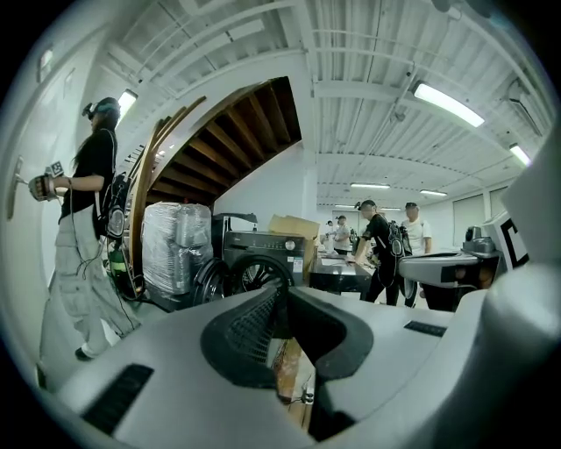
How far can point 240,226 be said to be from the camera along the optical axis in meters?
1.75

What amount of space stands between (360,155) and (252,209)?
2534mm

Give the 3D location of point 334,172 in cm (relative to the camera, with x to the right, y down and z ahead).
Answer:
(148.6, -144.4, 341.3)

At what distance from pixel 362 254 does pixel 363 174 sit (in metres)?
2.95

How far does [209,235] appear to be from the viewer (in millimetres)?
1365

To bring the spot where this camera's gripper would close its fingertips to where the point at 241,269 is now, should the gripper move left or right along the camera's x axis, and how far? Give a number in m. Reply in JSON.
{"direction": "left", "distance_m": 0.294}

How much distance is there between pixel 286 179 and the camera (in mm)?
2138

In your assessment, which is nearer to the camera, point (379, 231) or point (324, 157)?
point (379, 231)

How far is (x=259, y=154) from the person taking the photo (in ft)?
6.50

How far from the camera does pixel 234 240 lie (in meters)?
0.92

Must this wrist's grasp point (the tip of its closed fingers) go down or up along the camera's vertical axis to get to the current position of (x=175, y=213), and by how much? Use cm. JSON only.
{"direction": "up", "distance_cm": 14.4}

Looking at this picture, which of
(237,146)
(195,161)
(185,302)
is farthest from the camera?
(237,146)

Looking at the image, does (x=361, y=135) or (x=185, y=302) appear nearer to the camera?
(x=185, y=302)

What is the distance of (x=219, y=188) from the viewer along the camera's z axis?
2283 mm

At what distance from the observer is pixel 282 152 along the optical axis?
2.14 m

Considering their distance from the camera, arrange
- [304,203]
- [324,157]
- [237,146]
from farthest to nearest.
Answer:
[324,157]
[304,203]
[237,146]

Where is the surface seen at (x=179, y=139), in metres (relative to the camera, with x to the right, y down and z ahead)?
(-1.146, -0.948, 1.121)

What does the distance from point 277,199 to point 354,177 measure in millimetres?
2791

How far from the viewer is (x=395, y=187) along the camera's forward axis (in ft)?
11.71

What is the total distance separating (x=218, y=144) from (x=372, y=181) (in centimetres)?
409.2

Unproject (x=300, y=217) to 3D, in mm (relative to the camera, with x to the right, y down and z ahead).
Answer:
(304, -96, 2090)

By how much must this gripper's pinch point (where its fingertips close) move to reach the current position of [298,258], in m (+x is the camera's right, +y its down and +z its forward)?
(0.109, 0.179, 0.763)

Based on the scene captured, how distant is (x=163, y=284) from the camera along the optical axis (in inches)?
35.39

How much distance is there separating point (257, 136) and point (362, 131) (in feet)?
5.74

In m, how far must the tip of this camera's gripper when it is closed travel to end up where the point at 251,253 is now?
0.83

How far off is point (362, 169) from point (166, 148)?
13.109 ft

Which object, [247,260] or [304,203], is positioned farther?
[304,203]
